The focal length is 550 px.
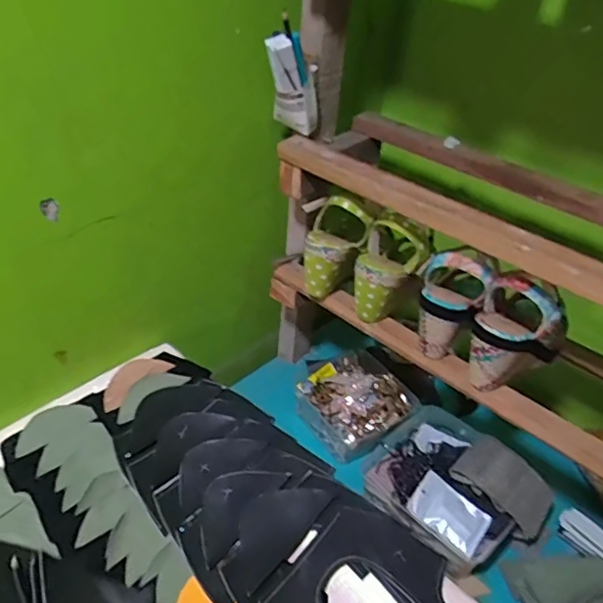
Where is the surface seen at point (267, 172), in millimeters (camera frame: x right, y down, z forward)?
(-52, -197, 843)

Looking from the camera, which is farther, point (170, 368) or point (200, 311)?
point (200, 311)

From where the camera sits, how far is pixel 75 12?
20.80 inches

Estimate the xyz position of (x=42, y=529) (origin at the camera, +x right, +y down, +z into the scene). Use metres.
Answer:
(-0.274, 0.241, 0.581)

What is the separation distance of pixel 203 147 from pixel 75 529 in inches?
19.37

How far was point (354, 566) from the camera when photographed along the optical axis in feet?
1.91

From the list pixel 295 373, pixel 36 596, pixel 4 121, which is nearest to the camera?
pixel 36 596

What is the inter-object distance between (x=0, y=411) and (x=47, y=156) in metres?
0.32

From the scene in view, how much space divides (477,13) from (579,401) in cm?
66.2

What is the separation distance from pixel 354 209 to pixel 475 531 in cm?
44.6

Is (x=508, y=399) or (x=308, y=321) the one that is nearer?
(x=508, y=399)

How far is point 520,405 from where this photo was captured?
0.65m

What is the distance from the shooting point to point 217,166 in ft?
2.60

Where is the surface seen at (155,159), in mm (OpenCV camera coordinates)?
(-185, -180, 693)

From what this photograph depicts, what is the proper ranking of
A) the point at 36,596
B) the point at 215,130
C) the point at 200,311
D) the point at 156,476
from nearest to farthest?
the point at 36,596 < the point at 156,476 < the point at 215,130 < the point at 200,311

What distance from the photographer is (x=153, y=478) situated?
2.100 ft

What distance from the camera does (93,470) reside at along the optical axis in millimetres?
647

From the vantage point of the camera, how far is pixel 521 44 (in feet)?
2.76

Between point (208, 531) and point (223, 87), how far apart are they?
54.1 centimetres

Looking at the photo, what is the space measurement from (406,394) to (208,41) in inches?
23.42

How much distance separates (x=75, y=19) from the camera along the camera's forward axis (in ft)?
1.75

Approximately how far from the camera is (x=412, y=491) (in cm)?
75.2

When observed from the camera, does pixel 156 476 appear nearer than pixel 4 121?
No
